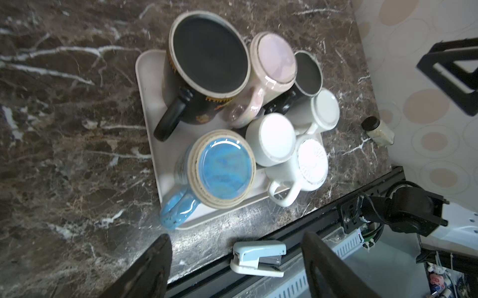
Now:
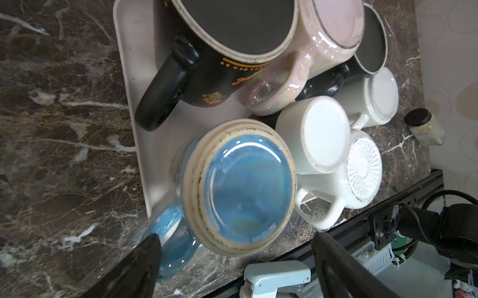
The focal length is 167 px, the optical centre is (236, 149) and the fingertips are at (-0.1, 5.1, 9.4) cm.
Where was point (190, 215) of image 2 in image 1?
[191, 181]
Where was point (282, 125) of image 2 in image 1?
[249, 133]
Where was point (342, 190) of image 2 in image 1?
[296, 176]
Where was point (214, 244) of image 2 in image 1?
[205, 197]
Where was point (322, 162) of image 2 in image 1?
[275, 155]
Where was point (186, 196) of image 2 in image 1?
[189, 171]
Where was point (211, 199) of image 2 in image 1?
[202, 174]
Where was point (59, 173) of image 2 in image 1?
[99, 174]
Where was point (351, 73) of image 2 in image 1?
[298, 96]
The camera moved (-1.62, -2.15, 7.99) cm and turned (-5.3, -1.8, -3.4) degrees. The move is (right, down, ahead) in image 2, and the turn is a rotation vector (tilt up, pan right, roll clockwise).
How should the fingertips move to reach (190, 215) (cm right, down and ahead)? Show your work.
Same point in image 1: (191, 181)
Lens distortion: small
With the camera's turn undone = (191, 181) rotated by (5.3, 1.8, 3.4) degrees = (196, 163)
Disparity in y = 163 - 215 = -52 px
Pixels from centre = 163 - 149 = 14 px
Depth = (focal length * move down - pixels from centre * move ahead) / disparity = (167 * (-2.15) - 14 * 7.99) / (-52) = (-359.05 - 111.86) / (-52) = -470.91 / (-52) = 9.1 cm
Right of the camera ~ -2.5 cm
Down from the camera ~ 3.3 cm
From the fingertips = (right, down, depth) - fingertips = (-2.5, 3.3, 9.1) - (-0.1, 5.1, 9.4) = (-2.4, -1.8, -0.3) cm
Would the fingertips close on that exact spot? maybe
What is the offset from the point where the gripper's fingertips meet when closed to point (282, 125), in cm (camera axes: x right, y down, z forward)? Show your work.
Same point in image 1: (249, 133)
Lens distortion: small
With the camera's turn undone = (249, 133) rotated by (5.3, 1.8, 3.4) degrees = (256, 118)
Disparity in x = 256 - 282 = -26 px
Pixels from centre = 256 - 236 = 20 px
Depth = (focal length * move right - pixels from centre * move ahead) / disparity = (167 * (-1.62) - 20 * 7.99) / (-26) = (-270.54 - 159.8) / (-26) = -430.34 / (-26) = 16.6 cm
Right of the camera = (x - centre x) * depth / focal length = (282 - 236) * 16.6 / 167 = 4.6 cm
Down from the camera = (y - centre y) * depth / focal length = (125 - 149) * 16.6 / 167 = -2.4 cm
From the fingertips = (right, down, depth) - fingertips = (4.6, -2.4, 16.6) - (-0.1, 5.1, 9.4) = (4.7, -7.5, 7.2) cm
Would the fingertips close on that exact spot? no
